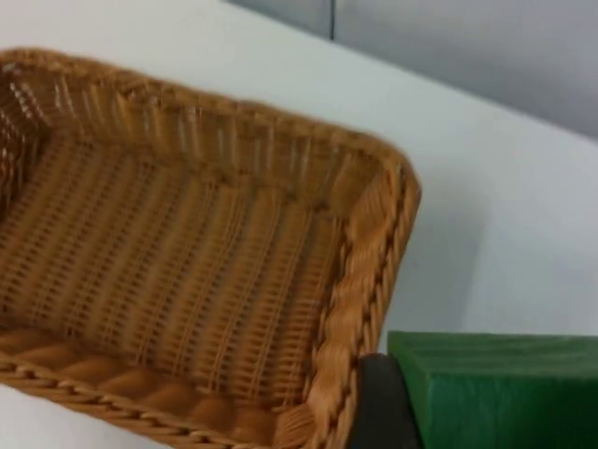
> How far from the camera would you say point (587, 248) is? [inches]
14.5 inches.
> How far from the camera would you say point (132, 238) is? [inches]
14.8 inches.
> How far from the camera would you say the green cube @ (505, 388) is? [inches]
3.3 inches.
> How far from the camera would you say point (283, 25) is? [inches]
17.7 inches.
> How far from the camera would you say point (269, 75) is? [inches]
16.9 inches.
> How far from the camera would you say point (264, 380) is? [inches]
13.2 inches.
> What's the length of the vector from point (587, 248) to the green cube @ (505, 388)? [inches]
They're about 12.8 inches apart.
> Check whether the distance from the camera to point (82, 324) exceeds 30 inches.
No.
